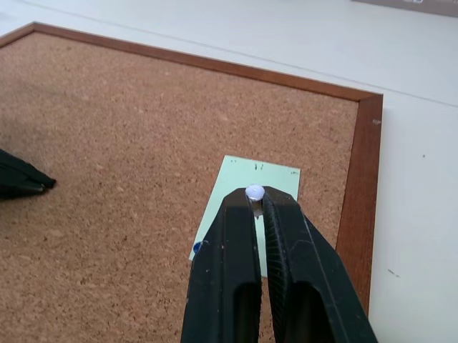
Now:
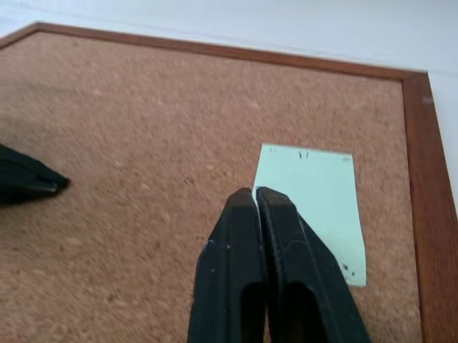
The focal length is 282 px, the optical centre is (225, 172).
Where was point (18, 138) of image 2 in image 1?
[12, 139]
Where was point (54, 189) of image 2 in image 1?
[41, 189]
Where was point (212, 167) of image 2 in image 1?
[179, 174]
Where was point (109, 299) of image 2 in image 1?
[82, 282]
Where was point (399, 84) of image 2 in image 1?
[356, 105]
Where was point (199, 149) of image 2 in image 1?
[170, 157]
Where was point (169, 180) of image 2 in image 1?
[141, 184]
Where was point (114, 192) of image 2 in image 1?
[93, 192]
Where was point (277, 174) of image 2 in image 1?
[233, 183]
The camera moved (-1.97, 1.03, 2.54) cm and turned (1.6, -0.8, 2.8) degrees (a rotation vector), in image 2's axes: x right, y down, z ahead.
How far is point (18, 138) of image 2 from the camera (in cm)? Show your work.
Same point in image 1: (12, 139)
Lens distortion: small
With the camera's turn undone = (12, 139) rotated by (-1.6, 0.8, -2.8) degrees = (17, 157)
Parallax in y = 157 - 138 = 19 px
Pixels from centre = 157 - 172 = -15 px
Depth = (focal length · move down - pixels from centre · move ahead) / parallax = (282 · 1.03 - (-15) · 2.54) / 19 = (290.46 - (-38.1)) / 19 = 328.56 / 19 = 17.3 cm
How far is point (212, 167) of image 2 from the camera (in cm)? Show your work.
Same point in image 1: (179, 174)
Lens distortion: small
With the camera's turn undone = (179, 174) rotated by (-1.6, 0.8, -2.8) degrees = (183, 184)
Parallax in x = 183 - 212 = -29 px
Pixels from centre = 183 - 225 = -42 px
Depth = (focal length · move right - pixels from centre · move ahead) / parallax = (282 · (-1.97) - (-42) · 2.54) / (-29) = (-555.54 - (-106.68)) / (-29) = -448.86 / (-29) = 15.5 cm
